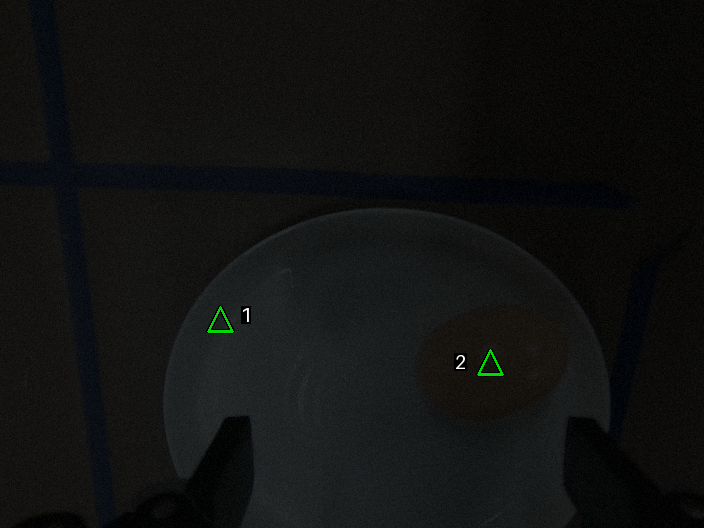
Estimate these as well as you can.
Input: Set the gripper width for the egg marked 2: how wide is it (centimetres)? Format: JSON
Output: {"value_cm": 6.3}
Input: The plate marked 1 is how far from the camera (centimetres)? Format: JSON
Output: {"value_cm": 21.4}
